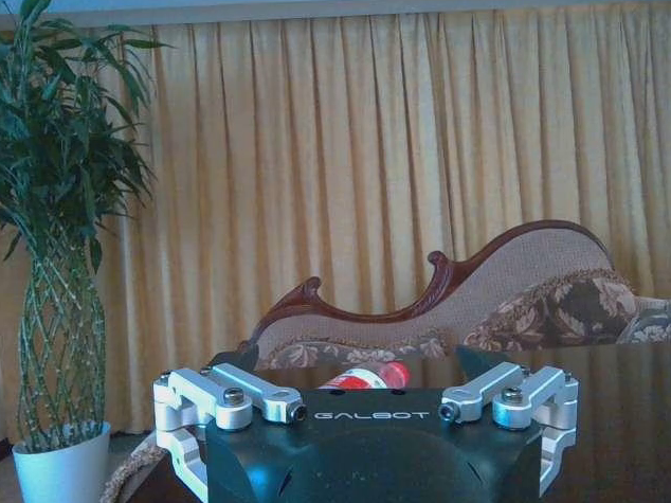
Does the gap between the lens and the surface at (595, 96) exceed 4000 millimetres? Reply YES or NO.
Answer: NO.
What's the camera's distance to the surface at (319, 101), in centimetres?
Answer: 236.0 centimetres.
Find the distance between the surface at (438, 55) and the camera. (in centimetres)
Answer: 239.6 centimetres.
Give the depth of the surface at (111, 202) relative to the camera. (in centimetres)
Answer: 180.9 centimetres.
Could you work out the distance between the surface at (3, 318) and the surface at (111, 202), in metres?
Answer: 1.106 metres.
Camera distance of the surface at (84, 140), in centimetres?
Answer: 149.6 centimetres.
